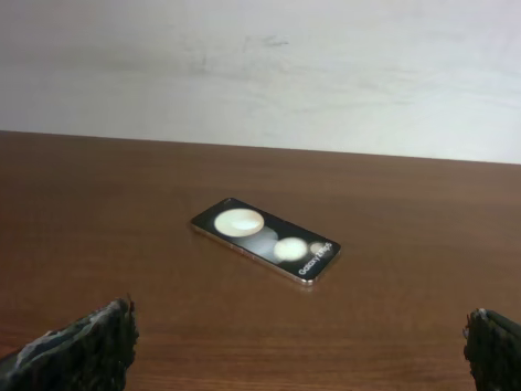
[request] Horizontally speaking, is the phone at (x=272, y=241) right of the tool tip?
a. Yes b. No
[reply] b.
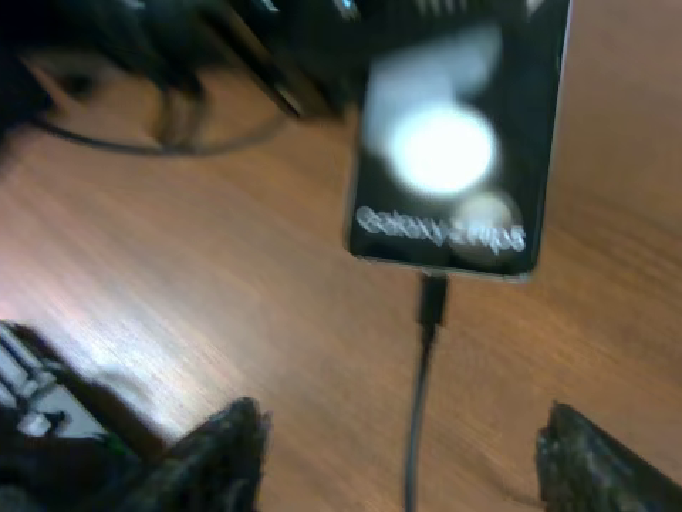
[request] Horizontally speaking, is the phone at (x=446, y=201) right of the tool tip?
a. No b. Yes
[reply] b.
